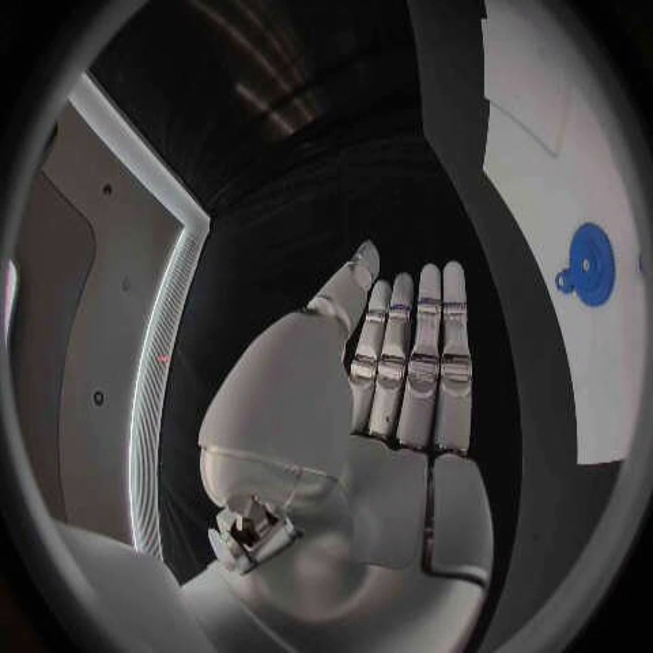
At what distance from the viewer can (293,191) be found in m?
1.102

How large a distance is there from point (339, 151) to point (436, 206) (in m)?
0.747

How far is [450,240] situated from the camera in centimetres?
63.3

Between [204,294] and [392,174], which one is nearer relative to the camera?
[392,174]

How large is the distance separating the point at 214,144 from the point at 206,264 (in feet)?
2.542

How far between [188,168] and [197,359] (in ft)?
4.225

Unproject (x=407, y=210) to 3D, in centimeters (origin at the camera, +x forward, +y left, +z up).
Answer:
(74.6, -36.4, 43.2)

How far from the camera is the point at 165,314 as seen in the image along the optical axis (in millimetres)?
1133

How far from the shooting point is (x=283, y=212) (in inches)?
42.18

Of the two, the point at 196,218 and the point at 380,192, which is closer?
the point at 380,192

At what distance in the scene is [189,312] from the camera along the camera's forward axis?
123.6 cm

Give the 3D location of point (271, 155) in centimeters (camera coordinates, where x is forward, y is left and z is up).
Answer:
(109.6, 42.0, 100.1)

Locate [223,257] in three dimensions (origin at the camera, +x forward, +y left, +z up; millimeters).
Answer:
(1214, 784, 411)

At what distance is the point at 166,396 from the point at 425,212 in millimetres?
1958

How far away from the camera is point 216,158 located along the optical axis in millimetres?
1056

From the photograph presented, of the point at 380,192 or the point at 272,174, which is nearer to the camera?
the point at 380,192

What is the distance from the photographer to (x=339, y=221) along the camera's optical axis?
87.6 cm

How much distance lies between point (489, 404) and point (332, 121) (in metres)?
1.394

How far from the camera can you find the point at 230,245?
48.09 inches

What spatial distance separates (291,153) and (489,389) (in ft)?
4.972

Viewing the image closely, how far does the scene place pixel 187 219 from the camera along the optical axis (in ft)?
4.127
